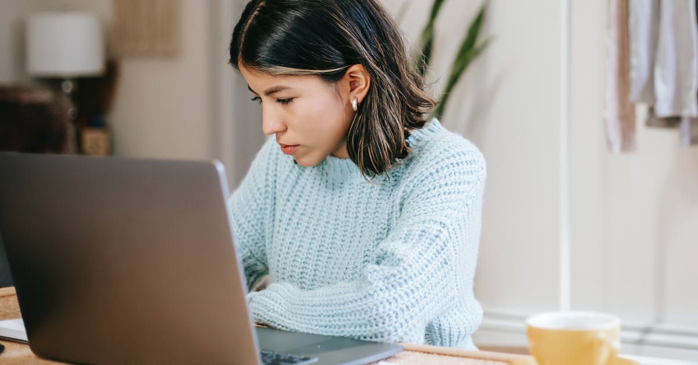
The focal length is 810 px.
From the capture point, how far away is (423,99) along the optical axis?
55.6 inches

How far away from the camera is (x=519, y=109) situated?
2967 millimetres

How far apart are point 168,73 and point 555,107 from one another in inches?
79.3

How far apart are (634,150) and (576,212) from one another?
0.47 m

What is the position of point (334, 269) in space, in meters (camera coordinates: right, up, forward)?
(-0.03, -0.15, 1.42)

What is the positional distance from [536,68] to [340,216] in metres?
1.70

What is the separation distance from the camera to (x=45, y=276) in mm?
968

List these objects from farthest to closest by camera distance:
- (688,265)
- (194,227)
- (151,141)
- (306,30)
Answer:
(151,141) → (688,265) → (306,30) → (194,227)

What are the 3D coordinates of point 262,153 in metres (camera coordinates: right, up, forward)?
(-0.17, 0.06, 1.59)

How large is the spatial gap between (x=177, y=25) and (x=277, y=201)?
264cm

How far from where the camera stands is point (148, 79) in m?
4.13

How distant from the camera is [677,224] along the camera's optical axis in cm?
271

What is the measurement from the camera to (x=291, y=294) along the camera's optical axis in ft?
3.83

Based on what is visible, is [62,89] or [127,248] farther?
[62,89]

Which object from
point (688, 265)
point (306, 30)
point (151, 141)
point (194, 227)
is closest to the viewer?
point (194, 227)

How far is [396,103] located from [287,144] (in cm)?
20

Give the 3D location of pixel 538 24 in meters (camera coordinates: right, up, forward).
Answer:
(0.68, 0.56, 2.90)

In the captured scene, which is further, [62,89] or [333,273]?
[62,89]

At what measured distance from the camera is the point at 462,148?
131cm

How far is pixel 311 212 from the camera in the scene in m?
1.48

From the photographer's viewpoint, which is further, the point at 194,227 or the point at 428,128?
the point at 428,128

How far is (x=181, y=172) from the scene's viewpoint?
0.79 metres

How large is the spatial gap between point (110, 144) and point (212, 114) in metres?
0.77
